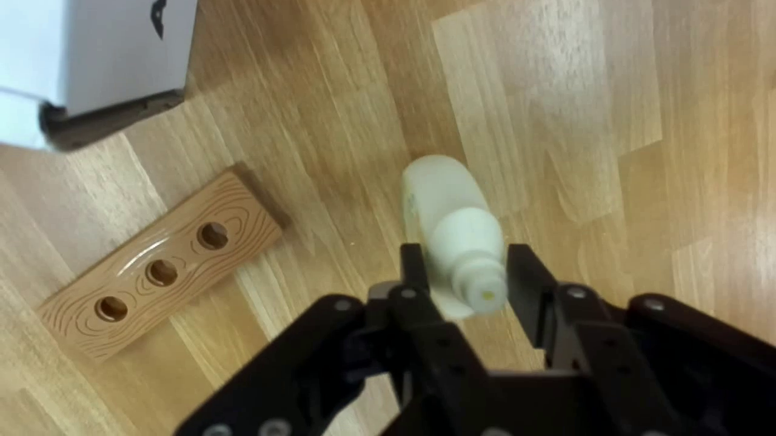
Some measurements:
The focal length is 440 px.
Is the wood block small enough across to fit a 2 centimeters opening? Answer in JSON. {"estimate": false}
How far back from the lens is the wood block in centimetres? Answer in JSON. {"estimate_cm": 20.4}
